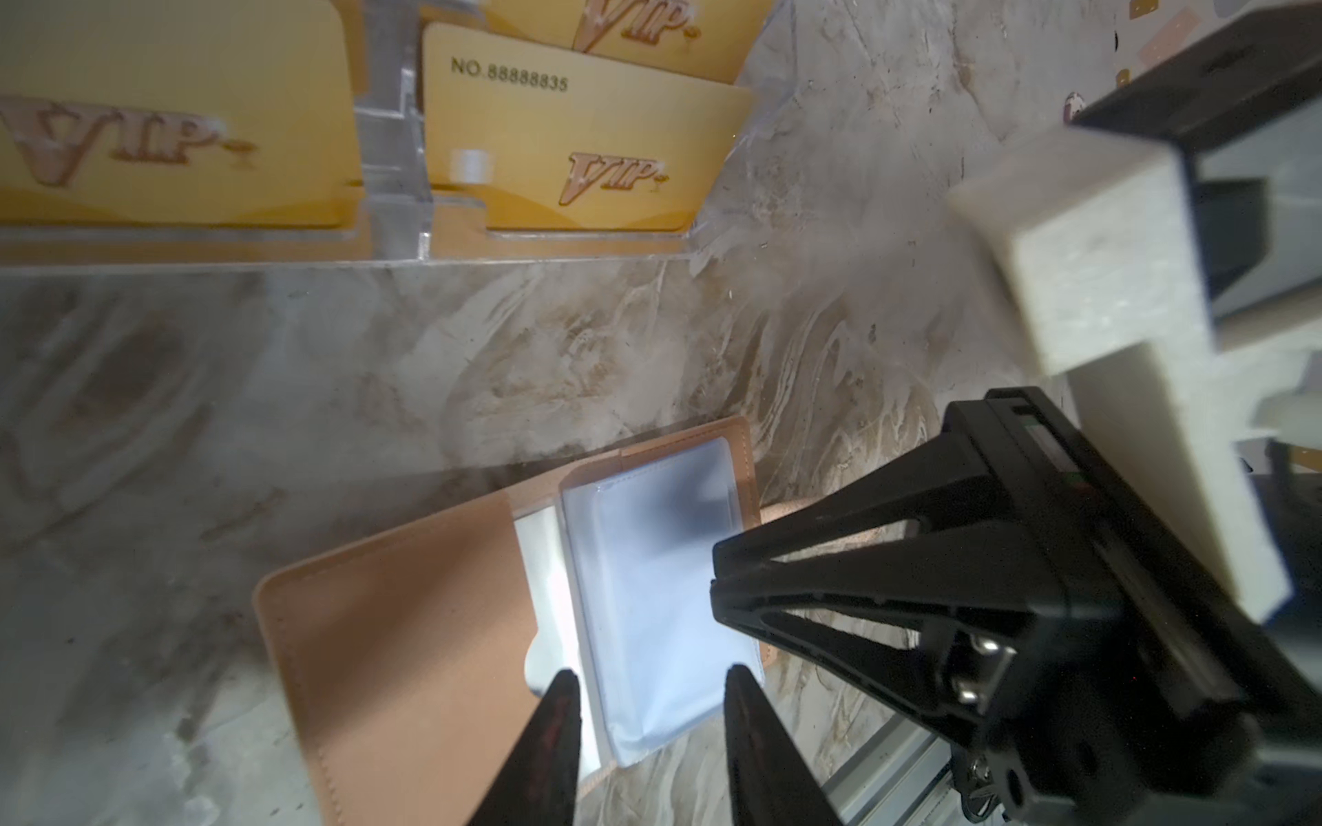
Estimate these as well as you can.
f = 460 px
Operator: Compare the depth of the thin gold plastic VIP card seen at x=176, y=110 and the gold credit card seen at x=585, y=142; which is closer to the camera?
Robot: the thin gold plastic VIP card
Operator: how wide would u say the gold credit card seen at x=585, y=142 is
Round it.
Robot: 4 centimeters
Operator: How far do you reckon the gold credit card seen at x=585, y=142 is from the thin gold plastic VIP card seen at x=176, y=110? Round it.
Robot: 8 centimeters
